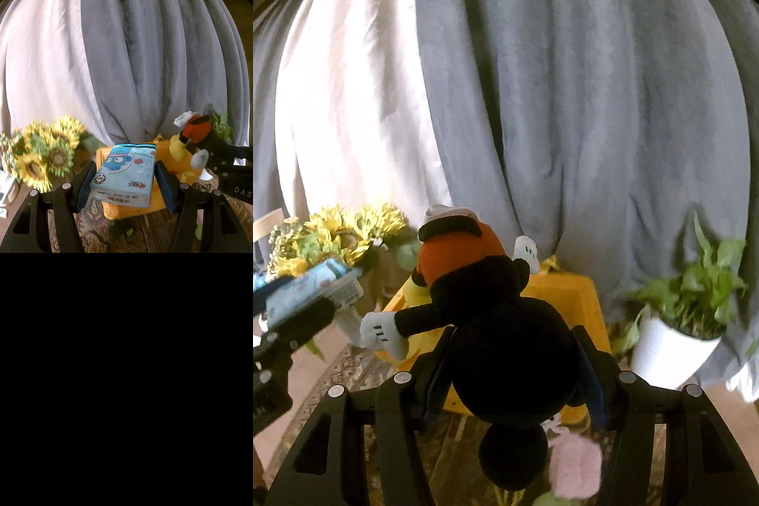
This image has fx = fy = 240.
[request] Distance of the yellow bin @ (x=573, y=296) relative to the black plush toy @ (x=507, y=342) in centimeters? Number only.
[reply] 30.8
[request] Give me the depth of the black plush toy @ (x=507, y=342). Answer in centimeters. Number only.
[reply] 9.1
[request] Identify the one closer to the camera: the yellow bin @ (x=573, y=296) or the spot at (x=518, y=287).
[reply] spot at (x=518, y=287)
